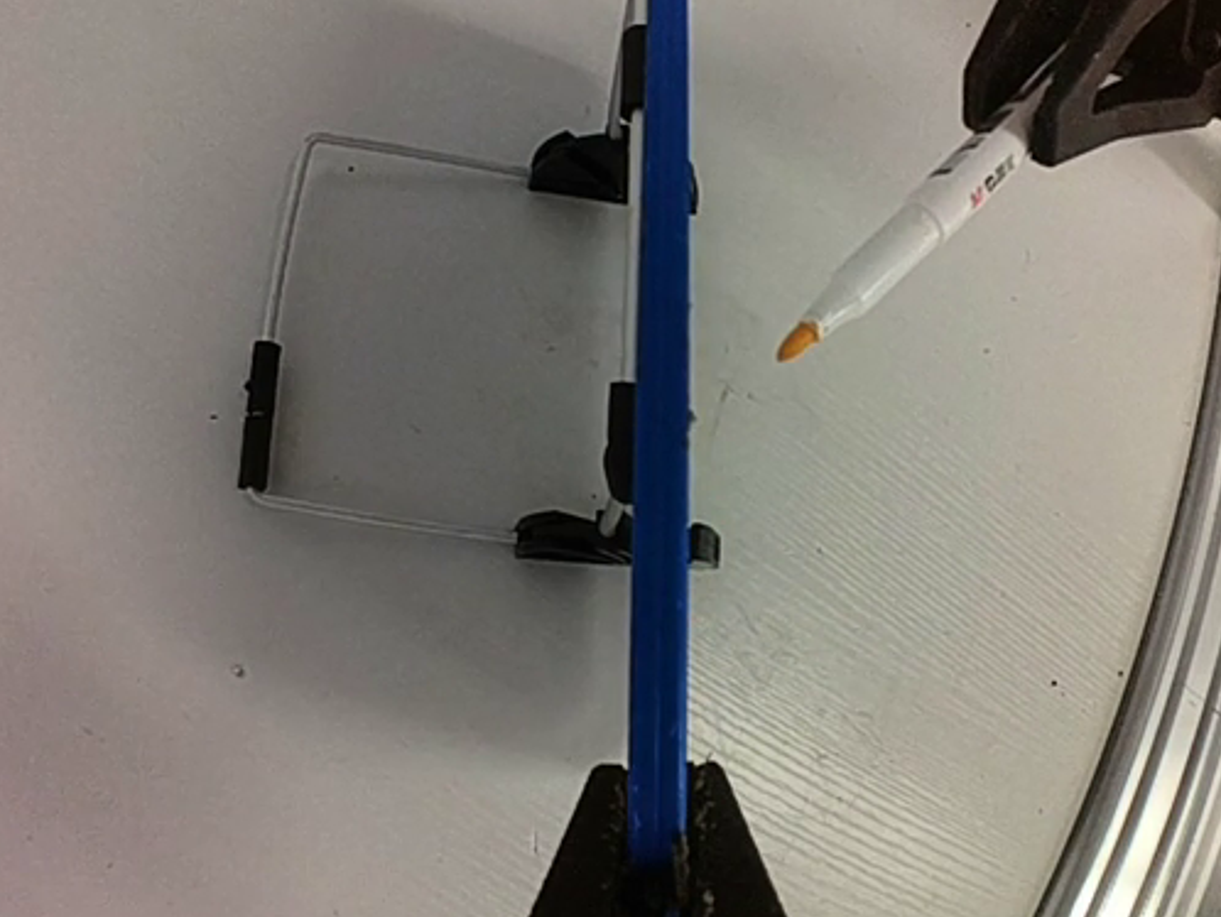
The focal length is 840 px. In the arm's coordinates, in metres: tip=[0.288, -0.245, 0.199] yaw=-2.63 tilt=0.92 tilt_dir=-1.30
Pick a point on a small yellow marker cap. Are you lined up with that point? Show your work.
Small yellow marker cap: pixel (802, 334)
Where the gripper would land if lowered straight down: (502, 748)
Gap right in the image ≈ 0.024 m
Gap up in the image ≈ 0.068 m
Image right, in the arm's axes = (cos(yaw), sin(yaw)) = (cos(-2.63), sin(-2.63)) = (-0.872, -0.490)
Image up, in the arm's axes = (-sin(yaw), cos(yaw)) = (0.490, -0.872)
Move = gap right · image right + gap up · image up = 0.024 · (-0.872, -0.490) + 0.068 · (0.490, -0.872) = (0.012, -0.071) m
New position = tip + move = (0.288, -0.245) + (0.012, -0.071) = (0.300, -0.316) m
Length of the move = √(0.012² + (-0.071)²) = 0.072 m
Lined up (within 0.02 m)? 0.072 ≥ 0.02, so no
